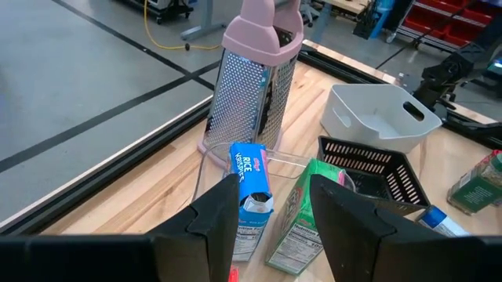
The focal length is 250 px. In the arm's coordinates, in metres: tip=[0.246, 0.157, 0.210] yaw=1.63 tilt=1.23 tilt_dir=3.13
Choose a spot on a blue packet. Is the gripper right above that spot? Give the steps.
Blue packet: at (251, 168)
Where the gripper would land: below the picture
Error right in the picture ≈ 0.003 m
Error up in the picture ≈ 0.089 m
Picture right, in the arm's axes = (cos(yaw), sin(yaw)) = (cos(1.63), sin(1.63)) = (-0.059, 0.998)
Picture up, in the arm's axes = (-sin(yaw), cos(yaw)) = (-0.998, -0.059)
Move = error right × picture right + error up × picture up = 0.003 × (-0.059, 0.998) + 0.089 × (-0.998, -0.059) = (-0.089, -0.002) m
New position = tip + move = (0.246, 0.157) + (-0.089, -0.002) = (0.157, 0.155) m
Distance to move = √((-0.089)² + (-0.002)²) = 0.089 m
Lined up (within 0.02 m)? 0.089 ≥ 0.02, so no
